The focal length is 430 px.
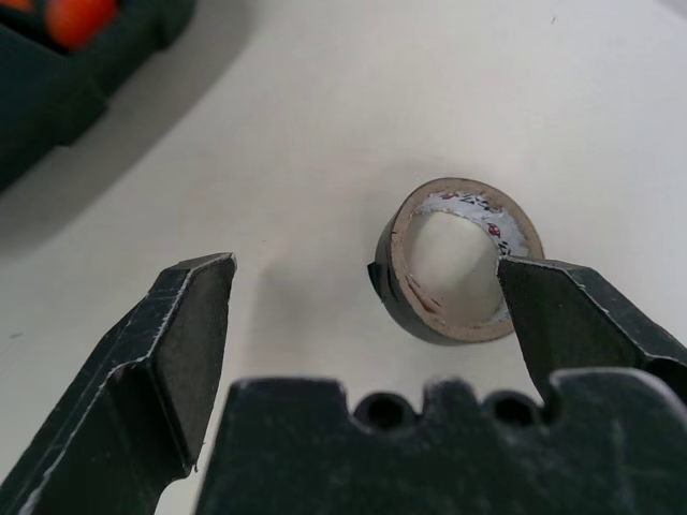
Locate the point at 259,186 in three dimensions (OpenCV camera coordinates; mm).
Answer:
(-25, -22, 133)

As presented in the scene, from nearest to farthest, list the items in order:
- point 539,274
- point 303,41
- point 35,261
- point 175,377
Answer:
point 175,377, point 539,274, point 35,261, point 303,41

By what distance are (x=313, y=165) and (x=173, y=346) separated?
3.35 inches

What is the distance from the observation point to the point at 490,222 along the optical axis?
0.450ft

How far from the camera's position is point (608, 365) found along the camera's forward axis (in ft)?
0.221

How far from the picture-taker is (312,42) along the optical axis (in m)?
0.147

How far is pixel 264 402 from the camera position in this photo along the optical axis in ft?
0.173

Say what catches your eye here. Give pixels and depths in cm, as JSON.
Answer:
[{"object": "small dark tape roll", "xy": [456, 262], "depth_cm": 13.5}]

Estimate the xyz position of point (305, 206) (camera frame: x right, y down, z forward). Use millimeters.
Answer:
(-11, -15, 132)

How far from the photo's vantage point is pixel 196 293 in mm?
76

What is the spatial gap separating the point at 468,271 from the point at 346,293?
4.0cm

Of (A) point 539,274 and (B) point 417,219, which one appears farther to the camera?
(B) point 417,219

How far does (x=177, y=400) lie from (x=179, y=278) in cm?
2.1

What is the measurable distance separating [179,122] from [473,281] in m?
0.105

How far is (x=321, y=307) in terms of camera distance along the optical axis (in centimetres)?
12.4

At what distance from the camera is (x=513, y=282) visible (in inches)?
3.87

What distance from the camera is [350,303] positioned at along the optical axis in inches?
4.95

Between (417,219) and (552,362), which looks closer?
(552,362)
